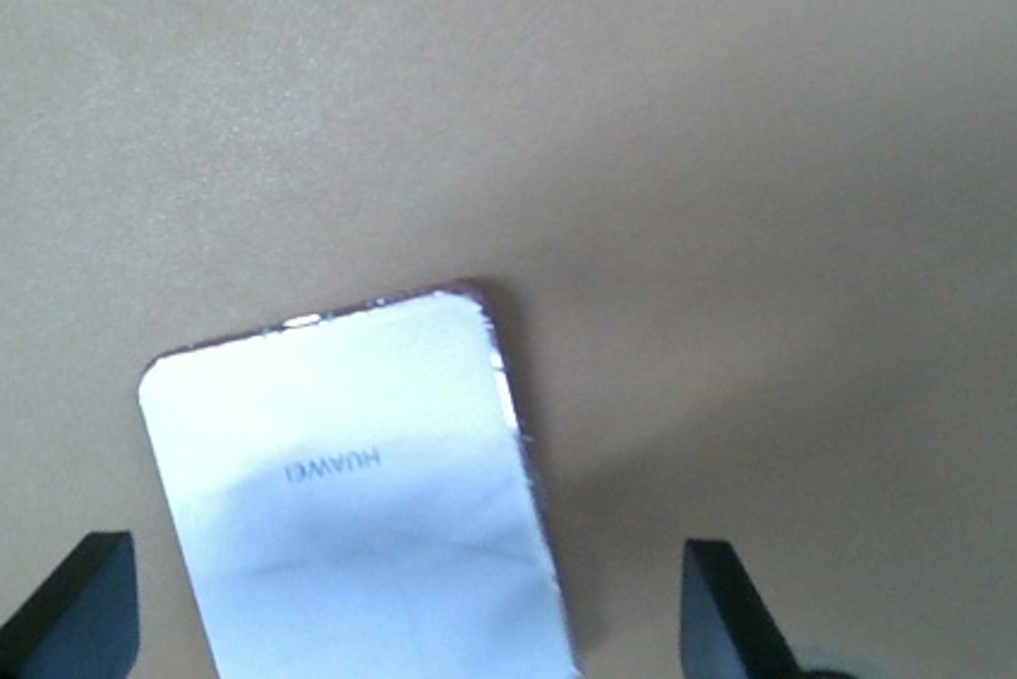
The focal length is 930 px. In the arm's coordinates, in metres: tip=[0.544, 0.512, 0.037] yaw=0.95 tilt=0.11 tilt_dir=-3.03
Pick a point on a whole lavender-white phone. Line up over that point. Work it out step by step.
Whole lavender-white phone: pixel (358, 512)
Going straight down, the gripper lands at: (434, 510)
Error right in the image ~ -0.016 m
Error up in the image ~ 0.000 m
Image right, in the arm's axes = (cos(yaw), sin(yaw)) = (cos(0.95), sin(0.95)) = (0.582, 0.813)
Image up, in the arm's axes = (-sin(yaw), cos(yaw)) = (-0.813, 0.582)
Move = error right * image right + error up * image up = -0.016 * (0.582, 0.813) + 0.000 * (-0.813, 0.582) = (-0.009, -0.013) m
Target = tip + move = (0.544, 0.512) + (-0.009, -0.013) = (0.535, 0.499) m
Distance to move = sqrt((-0.009)**2 + (-0.013)**2) = 0.016 m
Lined up before moving (within 0.02 m)? 0.016 < 0.02, so yes
